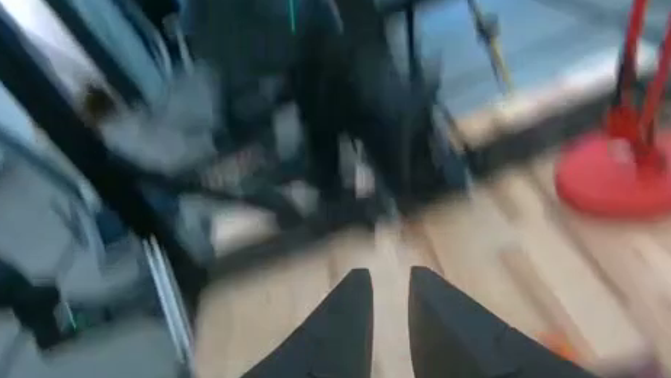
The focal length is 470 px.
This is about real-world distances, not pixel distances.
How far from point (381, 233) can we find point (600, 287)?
10.90 inches

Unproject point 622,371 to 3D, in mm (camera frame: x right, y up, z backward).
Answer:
(238, -151, -376)

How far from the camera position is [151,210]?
61.6cm

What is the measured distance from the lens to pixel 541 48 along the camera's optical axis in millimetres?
2822

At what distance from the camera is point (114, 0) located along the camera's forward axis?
4.635 m

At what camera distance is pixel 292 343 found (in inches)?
2.64

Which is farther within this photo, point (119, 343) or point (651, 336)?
point (119, 343)

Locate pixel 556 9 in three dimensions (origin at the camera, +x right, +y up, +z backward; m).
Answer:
(1.493, 1.206, -3.160)

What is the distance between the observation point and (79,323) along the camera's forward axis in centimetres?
73.5

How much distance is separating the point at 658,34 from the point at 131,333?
2802mm

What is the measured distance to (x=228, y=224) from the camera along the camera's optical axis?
0.795 metres

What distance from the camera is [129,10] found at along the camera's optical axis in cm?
469.9

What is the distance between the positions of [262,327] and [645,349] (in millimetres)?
411

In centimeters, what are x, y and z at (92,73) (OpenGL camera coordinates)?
(-245.2, 116.0, -483.1)

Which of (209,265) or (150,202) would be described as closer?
(150,202)

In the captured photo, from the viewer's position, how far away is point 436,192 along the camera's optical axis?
0.642 m

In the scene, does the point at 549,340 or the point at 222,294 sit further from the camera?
the point at 222,294

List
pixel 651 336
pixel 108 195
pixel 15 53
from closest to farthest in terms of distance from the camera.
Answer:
pixel 651 336
pixel 15 53
pixel 108 195

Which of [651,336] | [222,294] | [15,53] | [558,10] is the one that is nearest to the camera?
[651,336]

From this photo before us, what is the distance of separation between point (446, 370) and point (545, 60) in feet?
9.764

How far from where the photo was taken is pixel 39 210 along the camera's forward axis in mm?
3781

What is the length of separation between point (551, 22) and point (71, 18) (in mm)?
4191

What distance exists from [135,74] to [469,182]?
4.967 meters
